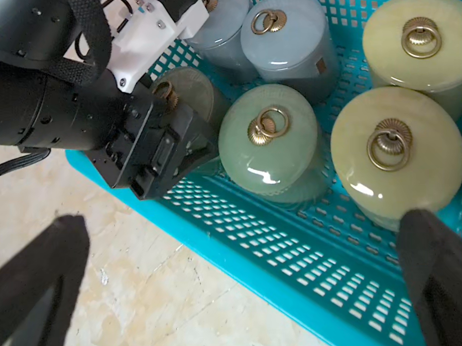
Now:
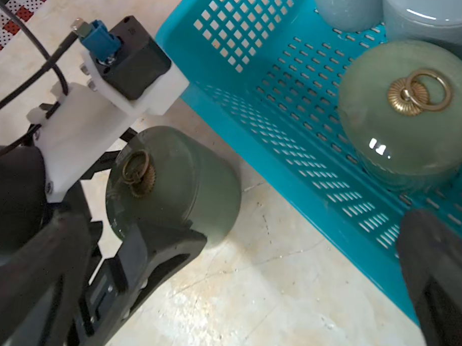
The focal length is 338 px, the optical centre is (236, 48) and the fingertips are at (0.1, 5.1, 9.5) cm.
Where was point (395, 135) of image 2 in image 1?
[262, 163]
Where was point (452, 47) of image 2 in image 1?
[301, 81]
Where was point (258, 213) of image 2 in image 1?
[189, 268]
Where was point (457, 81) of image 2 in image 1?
[293, 109]
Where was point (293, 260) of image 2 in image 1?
[223, 300]
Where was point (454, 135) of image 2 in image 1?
[297, 150]
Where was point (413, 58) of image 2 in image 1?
[262, 100]
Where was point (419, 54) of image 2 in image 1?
[266, 95]
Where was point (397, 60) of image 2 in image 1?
[252, 104]
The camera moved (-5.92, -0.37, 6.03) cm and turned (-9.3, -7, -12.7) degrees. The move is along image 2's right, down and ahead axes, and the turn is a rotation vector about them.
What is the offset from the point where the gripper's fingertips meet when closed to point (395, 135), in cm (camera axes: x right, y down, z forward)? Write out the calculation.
Same point in image 1: (262, 163)
Lens distortion: small
With the camera's turn undone = (262, 163) rotated by (9.3, 7, 12.7) degrees = (282, 113)
Parallax in x = 282 - 395 = -113 px
Pixels from centre = 282 - 236 = 46 px
Depth = (focal length * move right - pixels from centre * move ahead) / parallax = (338 * (-5.92) - 46 * 6.03) / (-113) = (-2000.96 - 277.38) / (-113) = -2278.34 / (-113) = 20.2 cm
Right of the camera: about 9.5 cm
Down from the camera: about 4.9 cm
From the fingertips = (right, down, depth) - fingertips = (9.5, 4.9, 20.2) - (0.1, 5.1, 9.5) = (9.4, -0.2, 10.7) cm
Between the fingers? no
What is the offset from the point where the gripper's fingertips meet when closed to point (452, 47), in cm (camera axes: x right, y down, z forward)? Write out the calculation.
Same point in image 1: (301, 81)
Lens distortion: small
With the camera's turn undone = (301, 81) rotated by (9.3, 7, 12.7) degrees = (341, 45)
Parallax in x = 341 - 452 = -111 px
Pixels from centre = 341 - 236 = 105 px
Depth = (focal length * move right - pixels from centre * move ahead) / parallax = (338 * (-5.92) - 105 * 6.03) / (-111) = (-2000.96 - 633.15) / (-111) = -2634.11 / (-111) = 23.7 cm
Right of the camera = (x - centre x) * depth / focal length = (452 - 236) * 23.7 / 338 = 15.1 cm
Down from the camera = (y - centre y) * depth / focal length = (47 - 48) * 23.7 / 338 = -0.1 cm
From the fingertips = (right, down, depth) - fingertips = (15.1, -0.1, 23.7) - (0.1, 5.1, 9.5) = (15.0, -5.2, 14.2) cm
Between the fingers? no
